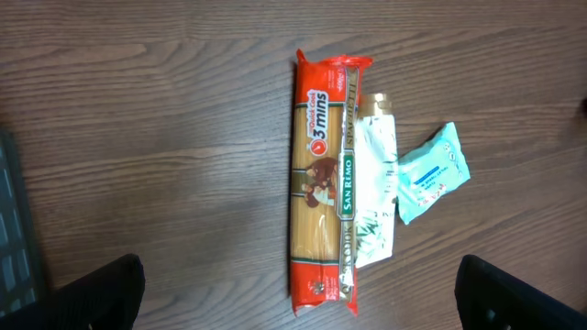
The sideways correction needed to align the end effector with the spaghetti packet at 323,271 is 3.3 cm to the right.
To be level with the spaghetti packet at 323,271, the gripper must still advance 18.0 cm.
